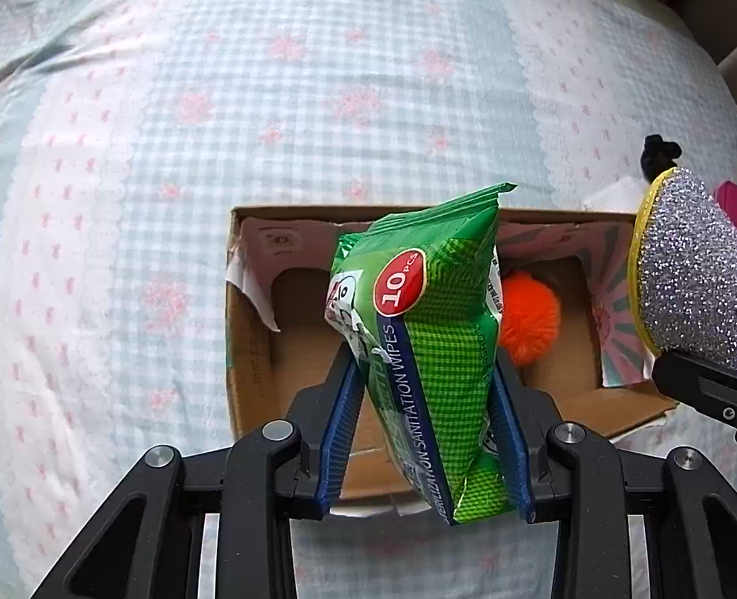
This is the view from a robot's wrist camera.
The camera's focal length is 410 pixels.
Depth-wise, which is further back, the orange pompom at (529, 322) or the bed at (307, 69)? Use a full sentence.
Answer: From the camera's viewpoint, the farther of the orange pompom at (529, 322) and the bed at (307, 69) is the bed.
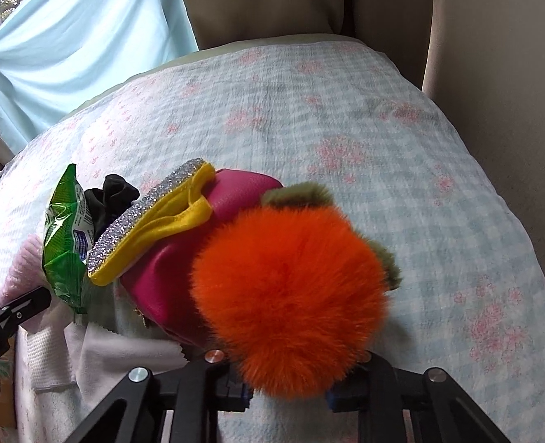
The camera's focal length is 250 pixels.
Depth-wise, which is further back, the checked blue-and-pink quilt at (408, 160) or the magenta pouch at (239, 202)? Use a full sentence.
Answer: From the camera's viewpoint, the farther of the checked blue-and-pink quilt at (408, 160) and the magenta pouch at (239, 202) is the checked blue-and-pink quilt.
